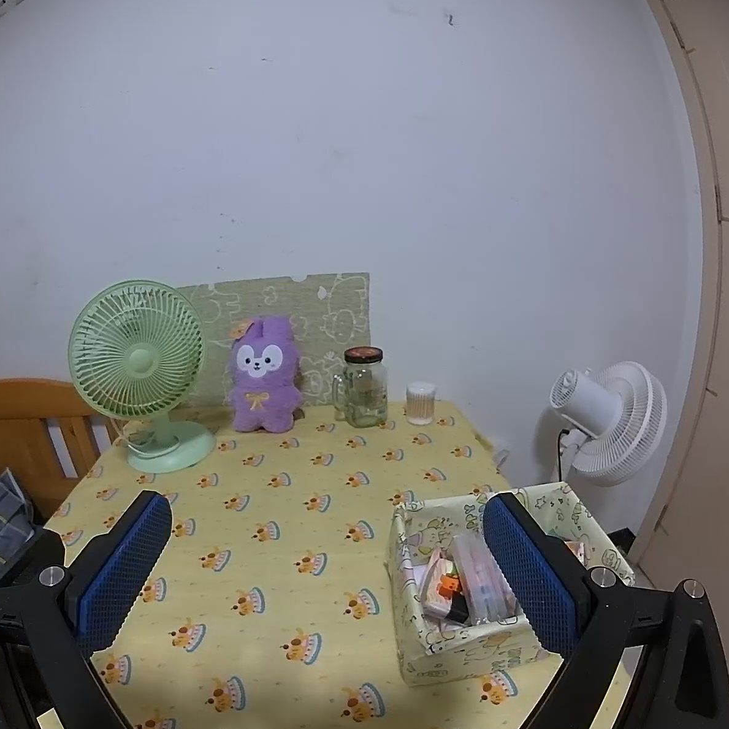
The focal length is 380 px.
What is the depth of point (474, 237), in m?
0.702
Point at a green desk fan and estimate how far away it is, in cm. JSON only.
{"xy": [137, 339], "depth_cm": 48.7}
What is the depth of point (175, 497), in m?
0.530
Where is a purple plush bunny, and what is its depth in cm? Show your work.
Pixel: (266, 397)
Opposite edges: (266, 317), (266, 429)
Size in the image = 429 − 317 = 112 px
True size ≈ 22.0 cm
Distance = focal length × true size ÷ size in the image = 380 × 22.0 ÷ 112 = 74.6 cm
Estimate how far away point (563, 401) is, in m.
0.667
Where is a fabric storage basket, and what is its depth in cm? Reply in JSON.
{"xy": [433, 655], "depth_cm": 20.5}
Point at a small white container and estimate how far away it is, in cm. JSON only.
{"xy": [419, 408], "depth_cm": 70.7}
